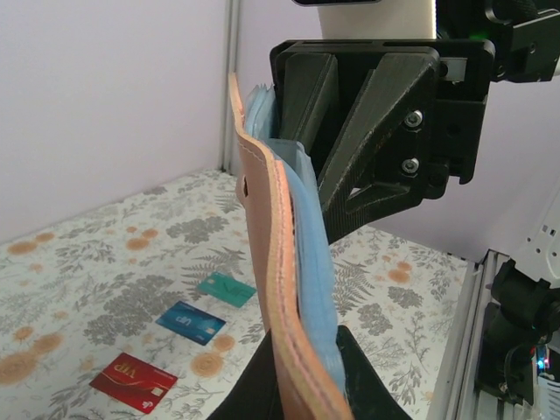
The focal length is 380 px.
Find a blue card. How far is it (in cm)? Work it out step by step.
Location: (191, 322)
Edges: (183, 337), (196, 309)
Apparent size = √((196 - 183)² + (337 - 309)²) = 31 px
Actual size ≈ 4.6 cm
Distance = focal length × actual size / apparent size = 380 × 4.6 / 31 = 56.4 cm
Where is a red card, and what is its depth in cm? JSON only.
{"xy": [134, 382], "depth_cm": 44.3}
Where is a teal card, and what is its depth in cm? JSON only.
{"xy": [227, 288], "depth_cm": 61.4}
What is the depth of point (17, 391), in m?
0.414
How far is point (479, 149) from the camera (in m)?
0.773
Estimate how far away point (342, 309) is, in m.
0.608
